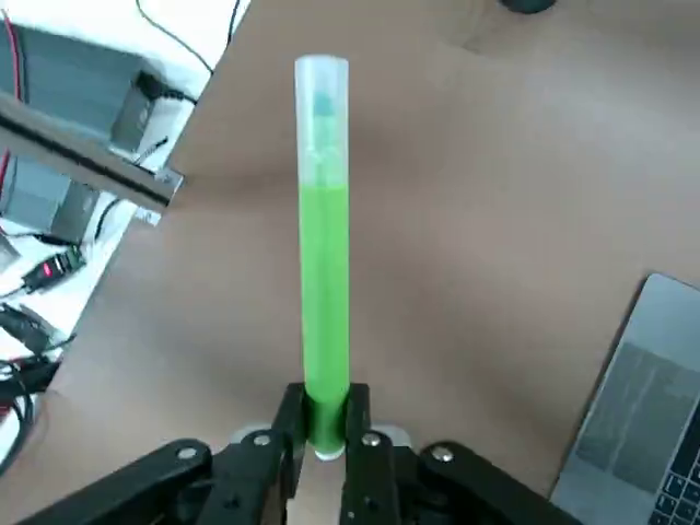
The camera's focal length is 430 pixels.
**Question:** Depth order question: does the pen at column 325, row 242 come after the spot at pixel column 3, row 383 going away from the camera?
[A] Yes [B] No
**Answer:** B

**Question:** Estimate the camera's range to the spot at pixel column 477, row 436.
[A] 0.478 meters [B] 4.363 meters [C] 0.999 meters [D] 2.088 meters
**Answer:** A

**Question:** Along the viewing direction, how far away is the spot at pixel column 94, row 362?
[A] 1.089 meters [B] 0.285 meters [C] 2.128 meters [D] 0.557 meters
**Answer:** D

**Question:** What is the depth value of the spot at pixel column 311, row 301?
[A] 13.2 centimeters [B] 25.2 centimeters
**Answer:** A

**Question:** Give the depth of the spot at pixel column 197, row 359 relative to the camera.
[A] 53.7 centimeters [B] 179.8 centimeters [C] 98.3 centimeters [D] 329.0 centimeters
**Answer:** A

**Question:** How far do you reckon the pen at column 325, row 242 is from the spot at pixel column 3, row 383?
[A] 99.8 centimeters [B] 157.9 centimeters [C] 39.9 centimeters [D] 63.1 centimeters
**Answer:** D

